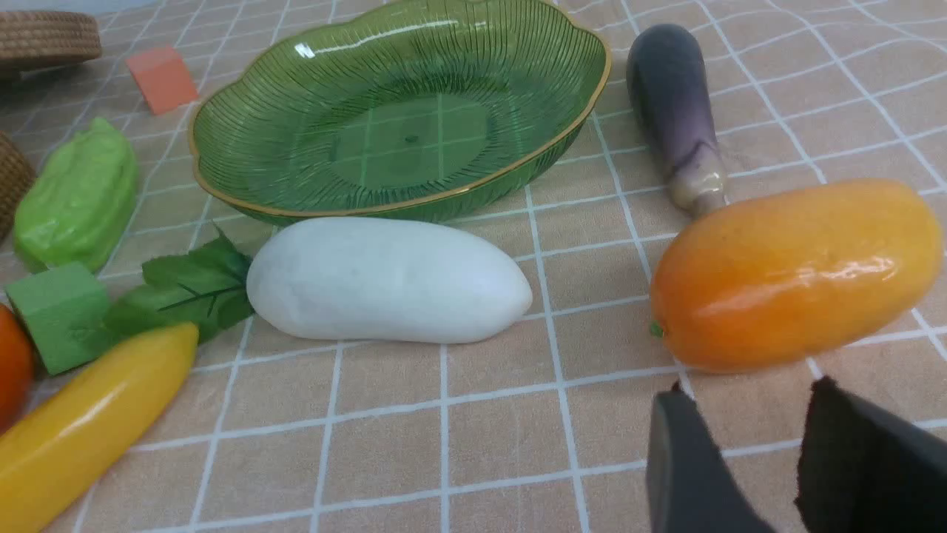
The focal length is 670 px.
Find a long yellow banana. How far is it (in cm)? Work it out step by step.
Position in the image: (63, 445)
Endpoints: (63, 388), (121, 455)
Size in pixels = sqrt((121 - 63)^2 + (455 - 388)^2) = 89 px
Actual size ≈ 3.5 cm
Depth = focal length * actual size / size in pixels = 670 * 3.5 / 89 = 26.3 cm
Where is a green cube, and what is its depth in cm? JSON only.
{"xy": [61, 302], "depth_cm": 30.6}
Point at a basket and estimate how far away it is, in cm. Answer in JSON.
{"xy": [47, 38], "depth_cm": 50.1}
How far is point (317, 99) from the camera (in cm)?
47.0
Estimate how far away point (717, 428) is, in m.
0.247
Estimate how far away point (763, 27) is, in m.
0.460
